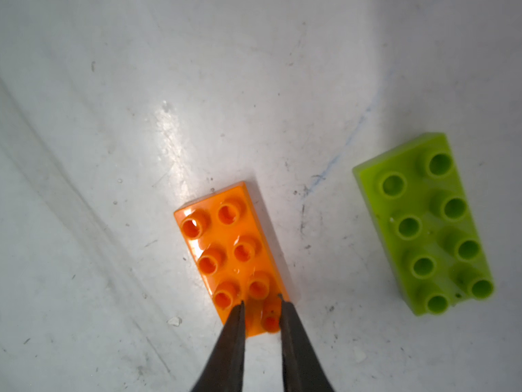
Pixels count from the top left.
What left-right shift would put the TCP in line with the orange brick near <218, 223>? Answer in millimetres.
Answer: Left by 19 millimeters
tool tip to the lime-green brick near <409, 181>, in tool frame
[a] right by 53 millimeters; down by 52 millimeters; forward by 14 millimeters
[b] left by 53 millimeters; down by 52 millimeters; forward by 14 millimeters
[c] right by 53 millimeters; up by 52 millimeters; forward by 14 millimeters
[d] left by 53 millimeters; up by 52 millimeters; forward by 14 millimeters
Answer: c
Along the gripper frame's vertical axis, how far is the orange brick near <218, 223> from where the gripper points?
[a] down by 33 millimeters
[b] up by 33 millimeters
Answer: b
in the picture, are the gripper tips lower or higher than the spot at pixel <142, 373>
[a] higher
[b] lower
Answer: a
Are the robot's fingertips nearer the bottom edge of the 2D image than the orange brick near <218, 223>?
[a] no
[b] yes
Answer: b
